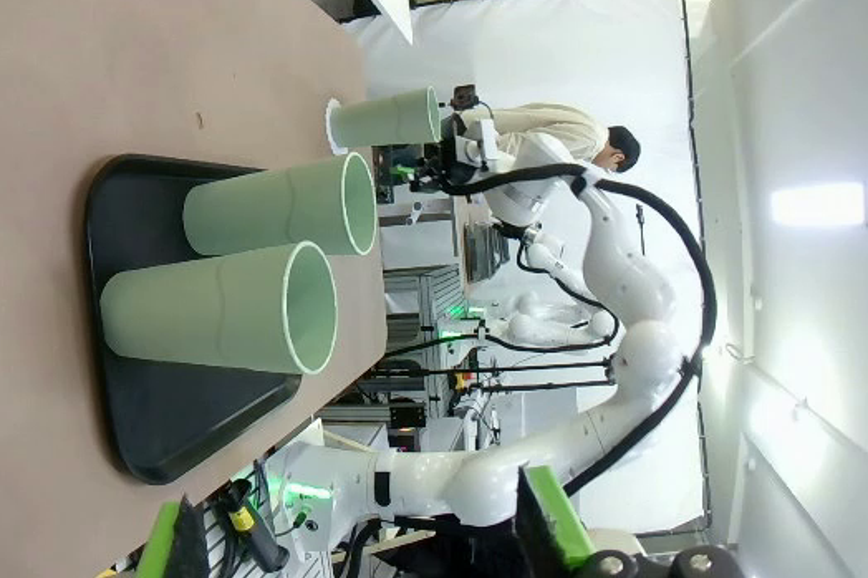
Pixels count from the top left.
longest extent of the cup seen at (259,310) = 6.6 inches.
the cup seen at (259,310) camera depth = 13.9 inches.
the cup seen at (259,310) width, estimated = 2.8 inches.
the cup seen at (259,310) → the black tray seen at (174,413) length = 8.3 inches.
